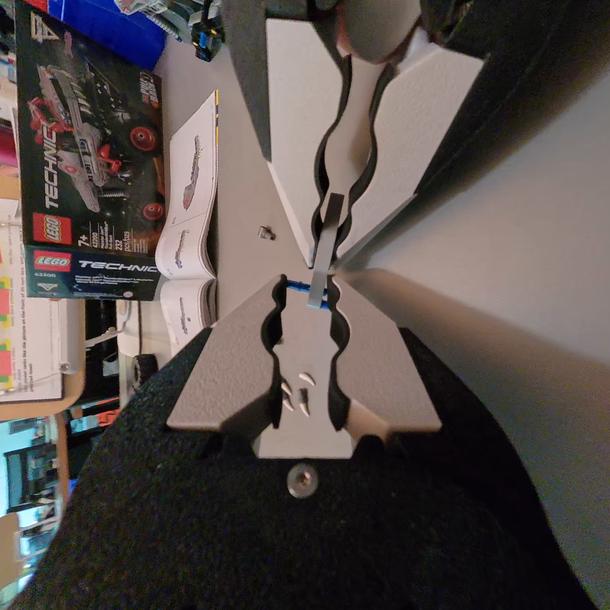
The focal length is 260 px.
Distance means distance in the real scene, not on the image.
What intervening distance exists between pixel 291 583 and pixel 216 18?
0.327 m

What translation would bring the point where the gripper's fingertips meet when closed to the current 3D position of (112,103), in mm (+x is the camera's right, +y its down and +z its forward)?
(-245, -243, 174)

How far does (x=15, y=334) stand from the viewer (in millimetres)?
361

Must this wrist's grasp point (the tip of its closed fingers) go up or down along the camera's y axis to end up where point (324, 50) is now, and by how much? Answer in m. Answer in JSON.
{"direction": "up", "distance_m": 0.062}

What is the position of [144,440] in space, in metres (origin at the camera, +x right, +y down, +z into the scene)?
(-0.038, 0.032, 0.060)

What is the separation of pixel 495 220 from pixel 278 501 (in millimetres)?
127

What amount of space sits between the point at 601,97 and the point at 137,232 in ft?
1.367

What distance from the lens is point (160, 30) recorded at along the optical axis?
349 mm

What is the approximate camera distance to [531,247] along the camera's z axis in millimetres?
101

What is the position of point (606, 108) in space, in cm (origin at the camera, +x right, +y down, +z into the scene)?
(10.2, -6.7, 8.7)

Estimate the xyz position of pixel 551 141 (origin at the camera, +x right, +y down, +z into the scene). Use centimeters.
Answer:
(9.3, -6.2, 9.6)

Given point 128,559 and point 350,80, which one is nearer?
point 128,559

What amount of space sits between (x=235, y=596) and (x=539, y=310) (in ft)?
0.412

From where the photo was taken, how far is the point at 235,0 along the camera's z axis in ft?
0.240

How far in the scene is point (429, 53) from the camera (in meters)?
0.075

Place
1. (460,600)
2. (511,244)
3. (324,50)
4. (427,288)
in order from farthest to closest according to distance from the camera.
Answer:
1. (427,288)
2. (511,244)
3. (324,50)
4. (460,600)

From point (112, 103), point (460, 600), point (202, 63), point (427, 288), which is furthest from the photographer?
point (112, 103)

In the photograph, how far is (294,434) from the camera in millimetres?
197

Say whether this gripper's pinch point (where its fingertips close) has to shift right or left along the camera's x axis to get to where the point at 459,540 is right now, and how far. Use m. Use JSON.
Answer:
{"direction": "right", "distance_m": 0.026}

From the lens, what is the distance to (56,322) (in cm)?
37.3

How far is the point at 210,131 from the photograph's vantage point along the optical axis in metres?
0.274

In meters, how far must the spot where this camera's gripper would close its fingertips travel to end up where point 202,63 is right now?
0.308

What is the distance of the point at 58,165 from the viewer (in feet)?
0.947

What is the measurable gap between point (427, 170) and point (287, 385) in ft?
0.540

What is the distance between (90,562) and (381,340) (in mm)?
84

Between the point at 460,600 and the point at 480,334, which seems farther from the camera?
the point at 480,334

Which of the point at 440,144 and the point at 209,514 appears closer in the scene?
the point at 209,514
